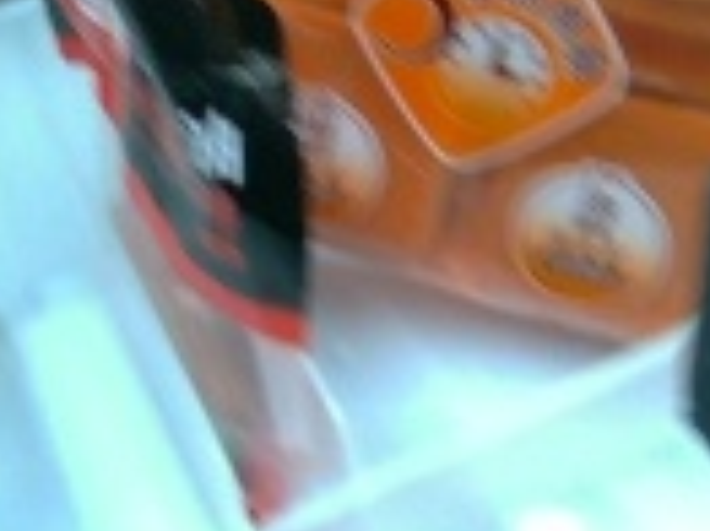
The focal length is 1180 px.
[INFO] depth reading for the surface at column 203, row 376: 237 millimeters
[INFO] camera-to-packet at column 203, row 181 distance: 201 millimeters
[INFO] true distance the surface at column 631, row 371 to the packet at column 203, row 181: 98 millimeters
